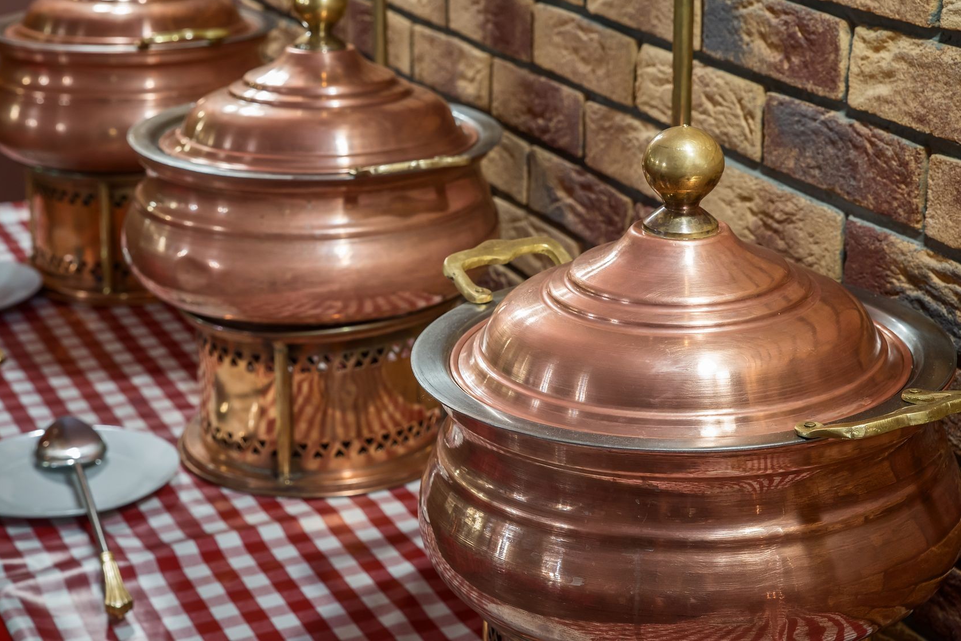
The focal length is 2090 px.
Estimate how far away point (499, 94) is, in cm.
224.1
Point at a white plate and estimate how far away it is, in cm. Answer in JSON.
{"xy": [53, 488], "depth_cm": 196.3}
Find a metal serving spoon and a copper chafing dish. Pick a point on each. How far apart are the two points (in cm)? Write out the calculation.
Metal serving spoon: at (78, 454), depth ≈ 199.7 cm
Copper chafing dish: at (309, 257), depth ≈ 187.6 cm
Offset across the image ≈ 29.4 cm
Depth offset = 199.7 − 187.6 = 12.1 cm
Straight-line distance = √(offset across the image² + depth offset²) = √(29.4² + 12.1²) = 31.8 cm
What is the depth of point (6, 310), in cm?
245.5
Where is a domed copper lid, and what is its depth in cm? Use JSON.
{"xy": [680, 330], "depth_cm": 145.8}
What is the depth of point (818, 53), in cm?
173.7
